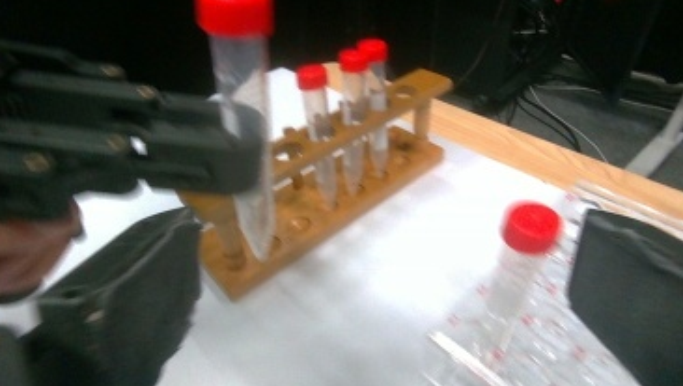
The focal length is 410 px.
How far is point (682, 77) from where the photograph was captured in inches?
68.06

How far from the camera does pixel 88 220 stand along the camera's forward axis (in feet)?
1.194

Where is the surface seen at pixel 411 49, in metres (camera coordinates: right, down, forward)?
(0.273, -0.559, 1.590)

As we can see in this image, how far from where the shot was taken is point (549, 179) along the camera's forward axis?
40.3cm

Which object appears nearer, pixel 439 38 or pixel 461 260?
pixel 461 260

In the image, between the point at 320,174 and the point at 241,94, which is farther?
the point at 320,174

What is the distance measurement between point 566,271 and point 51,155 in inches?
8.98

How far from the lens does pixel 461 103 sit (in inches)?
65.89

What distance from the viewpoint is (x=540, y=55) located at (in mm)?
1737

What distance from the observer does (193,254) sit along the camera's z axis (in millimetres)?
86

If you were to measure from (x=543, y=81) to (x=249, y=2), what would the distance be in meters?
2.028

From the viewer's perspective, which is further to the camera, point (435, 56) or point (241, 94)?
point (435, 56)

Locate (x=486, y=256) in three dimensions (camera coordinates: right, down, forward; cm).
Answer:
(11.0, 4.9, 30.8)

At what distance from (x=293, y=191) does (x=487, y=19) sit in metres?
1.308

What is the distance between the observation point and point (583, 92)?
5.784ft

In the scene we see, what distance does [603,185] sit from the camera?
392 mm

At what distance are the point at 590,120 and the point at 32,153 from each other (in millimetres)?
1845

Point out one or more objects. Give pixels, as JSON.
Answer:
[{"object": "clear rack", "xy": [517, 372]}]
